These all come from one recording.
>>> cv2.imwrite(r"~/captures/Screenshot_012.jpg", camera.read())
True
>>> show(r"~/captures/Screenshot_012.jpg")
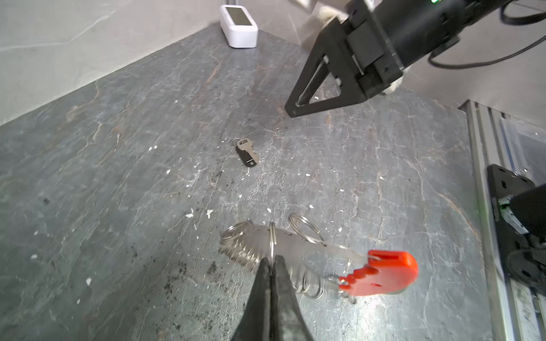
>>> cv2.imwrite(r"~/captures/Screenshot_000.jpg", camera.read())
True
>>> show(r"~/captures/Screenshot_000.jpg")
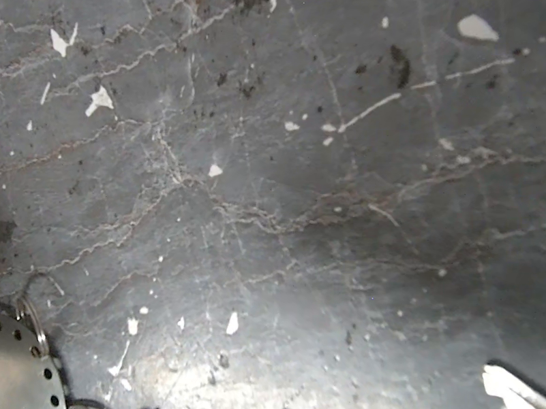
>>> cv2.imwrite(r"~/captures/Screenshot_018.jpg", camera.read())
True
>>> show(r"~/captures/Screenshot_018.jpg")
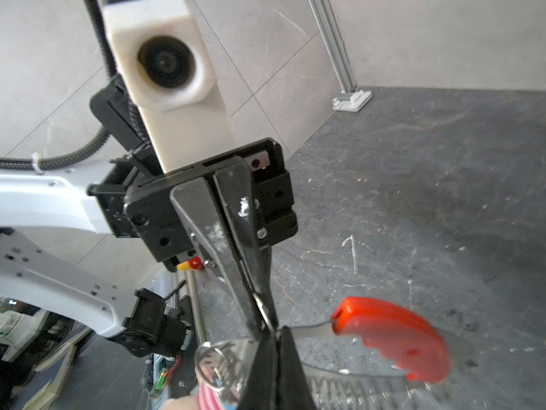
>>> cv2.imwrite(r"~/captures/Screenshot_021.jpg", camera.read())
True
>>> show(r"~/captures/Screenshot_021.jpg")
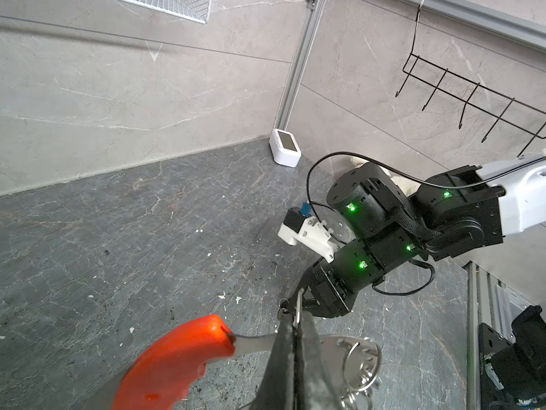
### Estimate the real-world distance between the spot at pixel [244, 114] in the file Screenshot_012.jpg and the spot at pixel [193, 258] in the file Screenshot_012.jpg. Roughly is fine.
24cm

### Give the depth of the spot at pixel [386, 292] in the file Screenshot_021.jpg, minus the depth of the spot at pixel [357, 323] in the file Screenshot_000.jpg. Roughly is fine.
29cm

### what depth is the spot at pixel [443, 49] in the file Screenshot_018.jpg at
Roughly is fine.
47cm

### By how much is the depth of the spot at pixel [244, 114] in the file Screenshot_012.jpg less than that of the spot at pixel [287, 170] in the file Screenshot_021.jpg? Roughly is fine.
33cm

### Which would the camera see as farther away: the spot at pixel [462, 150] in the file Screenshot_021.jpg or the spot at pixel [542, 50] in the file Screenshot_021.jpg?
The spot at pixel [462, 150] in the file Screenshot_021.jpg

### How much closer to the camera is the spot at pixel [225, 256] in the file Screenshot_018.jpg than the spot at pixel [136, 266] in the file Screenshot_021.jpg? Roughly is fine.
27cm

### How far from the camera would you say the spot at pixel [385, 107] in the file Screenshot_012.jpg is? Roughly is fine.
43cm

